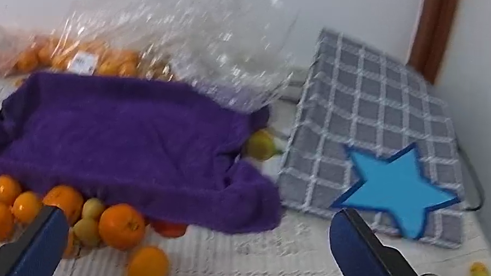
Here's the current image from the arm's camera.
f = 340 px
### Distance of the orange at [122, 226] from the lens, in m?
0.279 meters

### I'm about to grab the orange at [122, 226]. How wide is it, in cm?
4.3 centimeters

